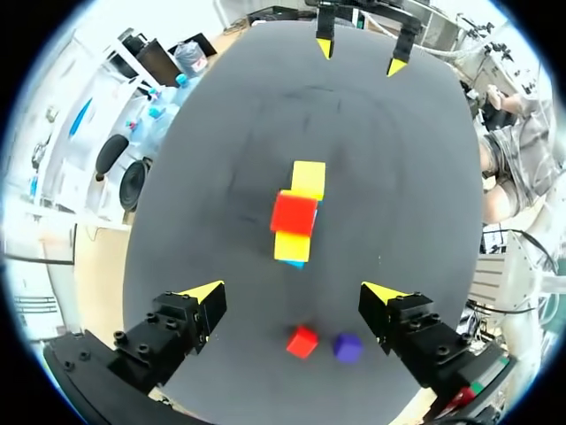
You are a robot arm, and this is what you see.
The answer for where the red cube @ x=294, y=212 is vertically in the image relative to the purple cube @ x=348, y=344 is up.
Toward the red cube @ x=294, y=212, the yellow cube @ x=292, y=247 needs a camera-frame move of 0.0 in to the right, 1.2 in up and 1.0 in back.
